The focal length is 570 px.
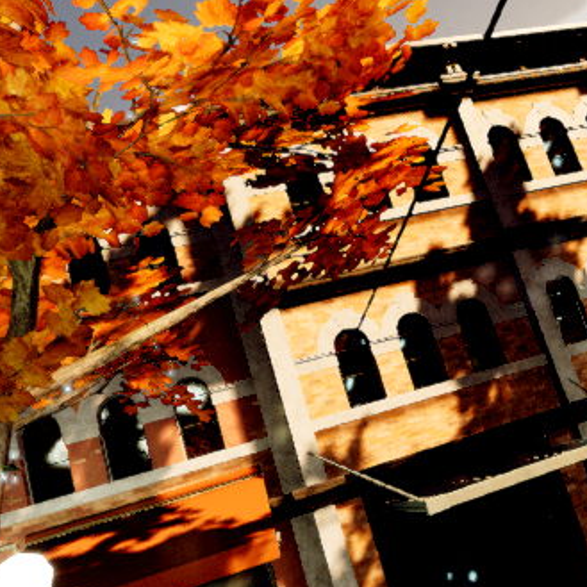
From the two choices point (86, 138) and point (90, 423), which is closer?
point (86, 138)

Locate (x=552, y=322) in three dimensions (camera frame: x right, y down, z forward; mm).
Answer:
(3965, 426, 8189)

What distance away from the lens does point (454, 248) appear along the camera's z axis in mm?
8627

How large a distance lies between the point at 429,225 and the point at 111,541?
6.17 m

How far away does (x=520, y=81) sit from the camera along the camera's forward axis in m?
9.79

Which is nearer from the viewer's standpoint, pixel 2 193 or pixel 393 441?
pixel 2 193

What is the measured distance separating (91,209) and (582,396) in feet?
24.0

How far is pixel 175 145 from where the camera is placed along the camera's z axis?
3.54 metres

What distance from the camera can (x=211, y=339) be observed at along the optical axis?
344 inches

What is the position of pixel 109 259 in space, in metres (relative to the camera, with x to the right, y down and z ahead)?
(-2.59, -0.44, 9.12)

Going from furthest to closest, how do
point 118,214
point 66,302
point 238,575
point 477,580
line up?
point 477,580
point 238,575
point 66,302
point 118,214

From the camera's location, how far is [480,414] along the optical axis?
7.92 meters

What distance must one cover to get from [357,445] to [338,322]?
1.80 m

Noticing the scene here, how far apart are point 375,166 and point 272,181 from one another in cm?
119

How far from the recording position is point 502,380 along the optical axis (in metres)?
8.11

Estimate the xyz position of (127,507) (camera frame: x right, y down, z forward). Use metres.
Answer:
(-2.14, 2.87, 7.85)

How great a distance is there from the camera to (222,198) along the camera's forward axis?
3.76 metres

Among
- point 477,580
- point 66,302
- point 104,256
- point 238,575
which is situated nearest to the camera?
point 66,302

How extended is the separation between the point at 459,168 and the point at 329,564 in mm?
6369

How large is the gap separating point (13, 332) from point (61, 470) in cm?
511

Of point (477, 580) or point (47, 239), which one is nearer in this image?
point (47, 239)

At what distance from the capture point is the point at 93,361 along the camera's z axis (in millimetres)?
4249

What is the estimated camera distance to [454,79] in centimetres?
945
